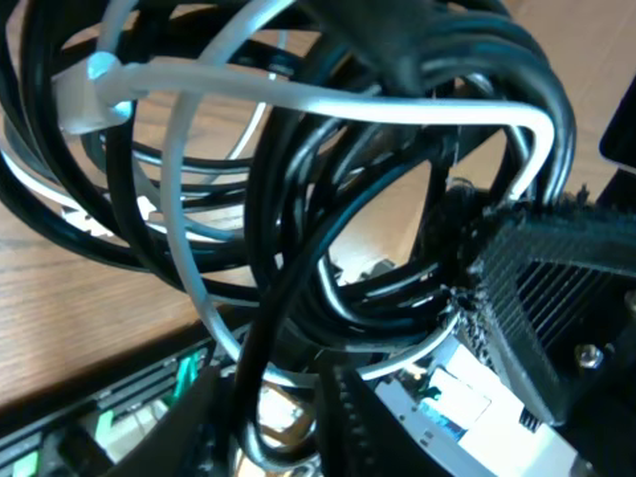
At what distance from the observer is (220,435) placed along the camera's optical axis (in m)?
0.083

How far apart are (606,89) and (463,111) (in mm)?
875

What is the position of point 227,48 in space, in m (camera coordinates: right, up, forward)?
(-0.016, 0.033, 0.073)

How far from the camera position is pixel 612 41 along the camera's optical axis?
0.767 m

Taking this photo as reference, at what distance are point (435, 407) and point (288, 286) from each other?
3047 mm

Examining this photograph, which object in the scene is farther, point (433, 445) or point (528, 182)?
point (433, 445)

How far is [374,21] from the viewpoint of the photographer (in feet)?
0.237

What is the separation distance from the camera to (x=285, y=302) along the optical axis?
0.088m

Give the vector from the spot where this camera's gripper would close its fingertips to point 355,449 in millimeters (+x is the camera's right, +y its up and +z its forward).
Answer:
(15, 3, -31)

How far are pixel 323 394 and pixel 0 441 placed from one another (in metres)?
0.295

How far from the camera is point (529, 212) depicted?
111mm

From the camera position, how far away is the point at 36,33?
8.4cm

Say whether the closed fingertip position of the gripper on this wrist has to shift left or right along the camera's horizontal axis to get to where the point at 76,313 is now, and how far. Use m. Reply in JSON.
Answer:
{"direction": "left", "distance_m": 0.161}

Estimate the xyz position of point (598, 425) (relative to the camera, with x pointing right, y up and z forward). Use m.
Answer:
(0.085, -0.057, 0.138)

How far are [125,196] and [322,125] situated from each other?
0.048 metres

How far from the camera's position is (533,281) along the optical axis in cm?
11.6

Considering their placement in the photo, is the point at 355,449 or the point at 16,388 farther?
the point at 16,388

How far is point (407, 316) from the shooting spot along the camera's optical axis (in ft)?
0.419

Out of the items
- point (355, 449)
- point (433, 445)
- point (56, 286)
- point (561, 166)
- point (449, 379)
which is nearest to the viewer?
point (355, 449)

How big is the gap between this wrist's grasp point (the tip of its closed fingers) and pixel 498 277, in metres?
0.061

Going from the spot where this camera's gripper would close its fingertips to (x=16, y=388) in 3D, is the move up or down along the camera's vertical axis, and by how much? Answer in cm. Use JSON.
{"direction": "down", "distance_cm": 7.0}

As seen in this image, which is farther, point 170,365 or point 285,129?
point 170,365

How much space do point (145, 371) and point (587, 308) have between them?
13.43 inches

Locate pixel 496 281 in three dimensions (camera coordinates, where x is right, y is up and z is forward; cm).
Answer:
(4.3, -1.1, 11.0)

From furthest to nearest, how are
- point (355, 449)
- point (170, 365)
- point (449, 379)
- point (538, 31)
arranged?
point (449, 379) → point (538, 31) → point (170, 365) → point (355, 449)

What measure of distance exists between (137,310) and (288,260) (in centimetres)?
29.3

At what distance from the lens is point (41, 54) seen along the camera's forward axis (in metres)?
0.085
